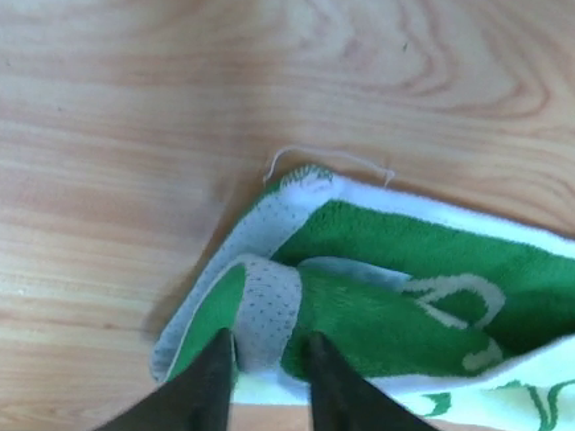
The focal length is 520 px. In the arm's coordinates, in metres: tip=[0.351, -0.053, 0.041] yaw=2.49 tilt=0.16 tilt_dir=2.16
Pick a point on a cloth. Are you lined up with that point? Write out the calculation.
Cloth: pixel (484, 319)
Where the gripper would land: (270, 340)
Gap right in the image ≈ 0.094 m
Gap up in the image ≈ -0.053 m (measured in the arm's xy plane; from this camera angle, the point appears above the landing spot)
Image right, in the arm's axes = (cos(yaw), sin(yaw)) = (cos(2.49), sin(2.49)) = (-0.795, 0.606)
Image up, in the arm's axes = (-sin(yaw), cos(yaw)) = (-0.606, -0.795)
Move = gap right · image right + gap up · image up = 0.094 · (-0.795, 0.606) + (-0.053) · (-0.606, -0.795) = (-0.043, 0.099) m
Goal = tip + move = (0.351, -0.053) + (-0.043, 0.099) = (0.308, 0.046) m
Length of the move = √((-0.043)² + 0.099²) = 0.108 m
Lined up (within 0.02 m)? 0.108 ≥ 0.02, so no
